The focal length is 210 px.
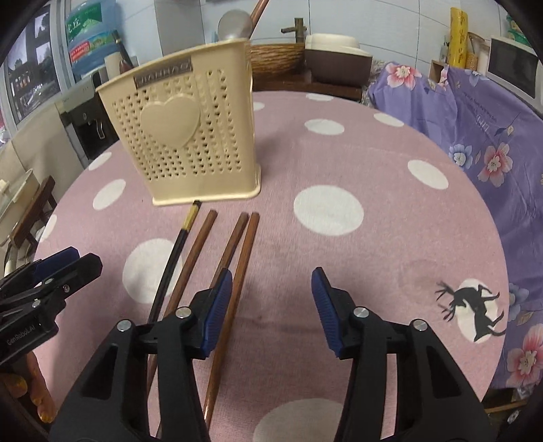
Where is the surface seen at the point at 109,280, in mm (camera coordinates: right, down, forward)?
(-166, 62, 159)

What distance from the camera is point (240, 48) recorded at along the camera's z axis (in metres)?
0.109

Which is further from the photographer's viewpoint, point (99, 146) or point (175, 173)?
point (99, 146)

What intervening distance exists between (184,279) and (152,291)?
0.034 metres

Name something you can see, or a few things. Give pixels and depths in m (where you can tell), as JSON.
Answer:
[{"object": "metal spoon", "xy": [234, 22]}, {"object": "pink dotted table", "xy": [373, 238], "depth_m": 0.178}, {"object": "purple flowered cloth", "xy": [475, 112]}, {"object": "cream perforated utensil holder", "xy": [183, 135], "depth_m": 0.160}]

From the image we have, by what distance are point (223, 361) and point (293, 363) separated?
0.158 feet

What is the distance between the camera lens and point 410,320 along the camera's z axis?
0.402ft

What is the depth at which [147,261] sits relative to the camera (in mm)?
175

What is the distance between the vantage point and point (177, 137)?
0.161 meters

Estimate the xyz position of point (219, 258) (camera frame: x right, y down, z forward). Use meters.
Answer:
(-0.046, 0.034, 0.175)

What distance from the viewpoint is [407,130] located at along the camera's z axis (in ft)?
1.110

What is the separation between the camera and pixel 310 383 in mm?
104

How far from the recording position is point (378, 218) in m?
0.192

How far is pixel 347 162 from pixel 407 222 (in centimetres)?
11.6

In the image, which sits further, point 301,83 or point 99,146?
point 99,146

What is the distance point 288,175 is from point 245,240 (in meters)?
0.103

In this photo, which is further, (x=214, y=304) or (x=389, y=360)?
(x=389, y=360)

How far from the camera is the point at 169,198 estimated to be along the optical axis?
221mm
